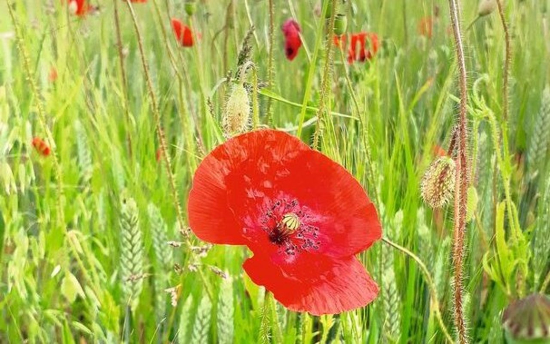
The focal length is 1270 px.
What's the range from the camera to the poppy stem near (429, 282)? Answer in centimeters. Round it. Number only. 49
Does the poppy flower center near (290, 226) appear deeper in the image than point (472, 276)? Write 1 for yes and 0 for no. 0
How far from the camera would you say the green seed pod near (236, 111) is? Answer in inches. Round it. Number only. 18
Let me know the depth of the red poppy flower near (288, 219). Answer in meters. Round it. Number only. 0.42
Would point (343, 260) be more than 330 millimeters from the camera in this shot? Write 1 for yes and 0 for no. 1
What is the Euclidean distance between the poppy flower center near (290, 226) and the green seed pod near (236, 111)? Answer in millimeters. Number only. 56
